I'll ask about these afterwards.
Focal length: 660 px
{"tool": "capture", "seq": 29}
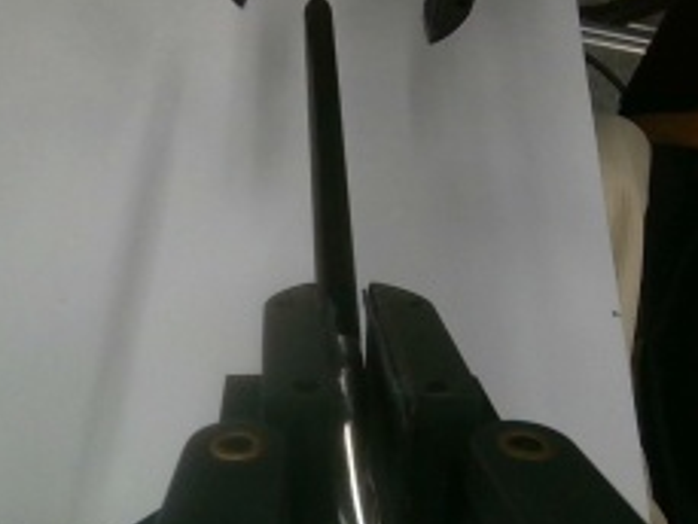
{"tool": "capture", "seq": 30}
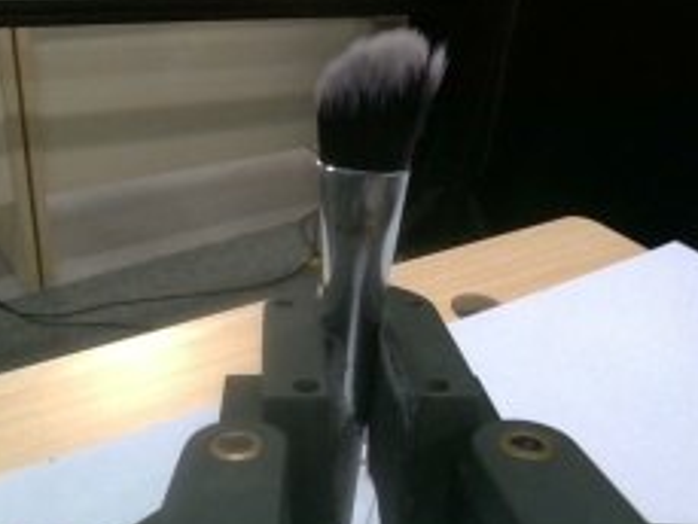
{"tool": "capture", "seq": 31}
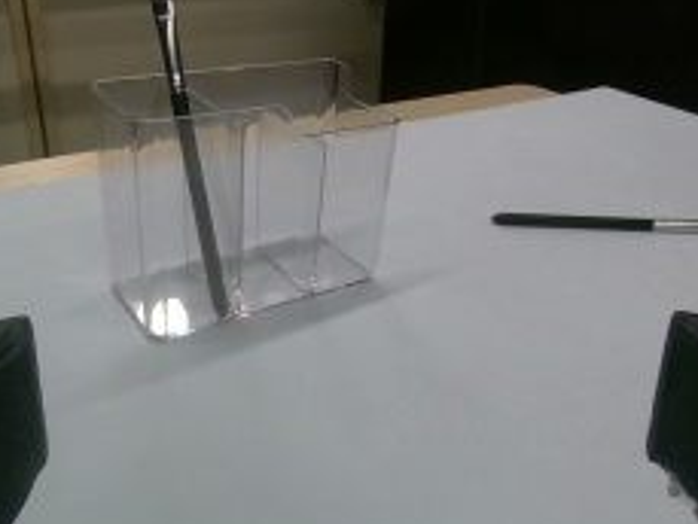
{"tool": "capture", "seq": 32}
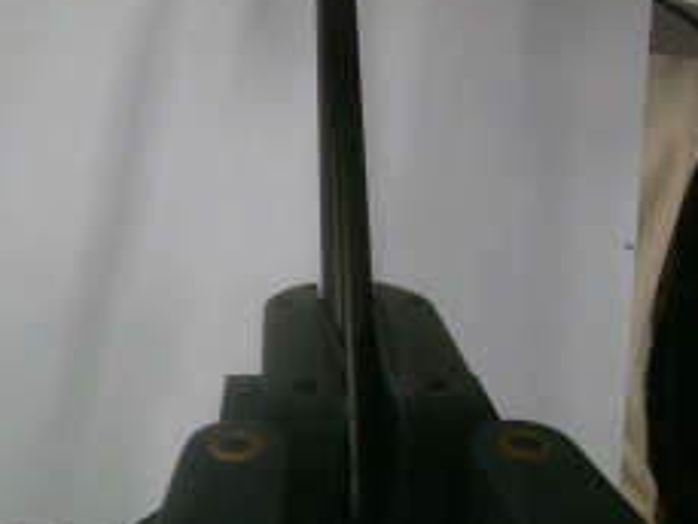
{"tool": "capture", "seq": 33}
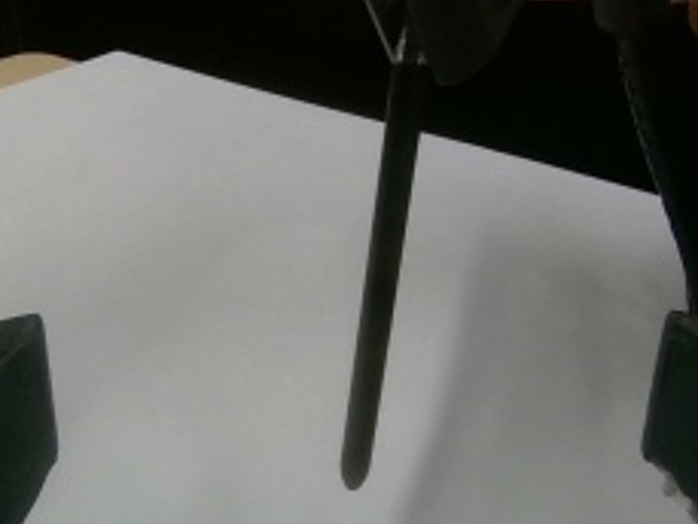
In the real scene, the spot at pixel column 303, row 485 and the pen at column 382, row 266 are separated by 4.5 inches, point to point.
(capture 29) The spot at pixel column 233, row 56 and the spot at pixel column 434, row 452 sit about 7.6 inches from each other.
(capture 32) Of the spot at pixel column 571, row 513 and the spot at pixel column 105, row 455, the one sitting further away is the spot at pixel column 105, row 455.
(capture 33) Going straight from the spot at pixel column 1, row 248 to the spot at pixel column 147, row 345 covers 4.1 inches.
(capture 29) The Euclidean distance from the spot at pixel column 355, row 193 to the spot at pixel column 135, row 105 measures 3.1 inches.
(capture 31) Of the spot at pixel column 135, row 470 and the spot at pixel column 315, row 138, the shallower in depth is the spot at pixel column 135, row 470.
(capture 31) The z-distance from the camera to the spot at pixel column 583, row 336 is 12.9 inches.
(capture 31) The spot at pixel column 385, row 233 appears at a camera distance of 15.9 inches.
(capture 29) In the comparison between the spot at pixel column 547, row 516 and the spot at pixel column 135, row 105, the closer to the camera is the spot at pixel column 547, row 516.
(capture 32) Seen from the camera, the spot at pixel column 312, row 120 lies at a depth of 7.9 inches.
